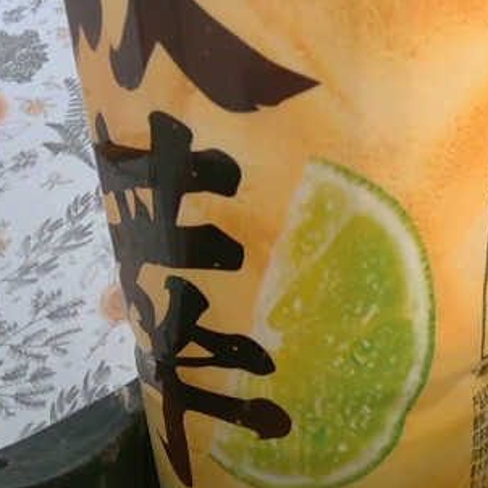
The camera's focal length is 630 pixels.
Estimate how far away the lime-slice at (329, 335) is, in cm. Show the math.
True span ≈ 2.2 cm
Edge pixels: (257, 313), (428, 366)
Apparent span = √((428 − 257)² + (366 − 313)²) = 179 px
Depth = focal length × true span / apparent span = 630 × 2.2 / 179 = 7.7 cm
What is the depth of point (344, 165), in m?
0.066
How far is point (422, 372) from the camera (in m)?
0.077
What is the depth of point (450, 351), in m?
0.078
